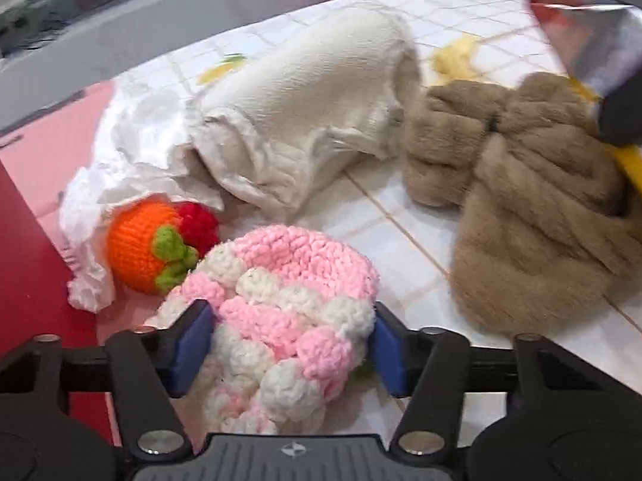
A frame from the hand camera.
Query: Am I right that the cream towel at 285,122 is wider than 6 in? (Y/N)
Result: N
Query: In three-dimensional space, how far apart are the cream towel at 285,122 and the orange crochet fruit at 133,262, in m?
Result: I'd say 0.095 m.
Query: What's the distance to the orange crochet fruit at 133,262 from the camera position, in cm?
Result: The camera is 19.0 cm from the orange crochet fruit at 133,262.
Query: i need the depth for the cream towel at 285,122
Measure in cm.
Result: The camera is 20.8 cm from the cream towel at 285,122.
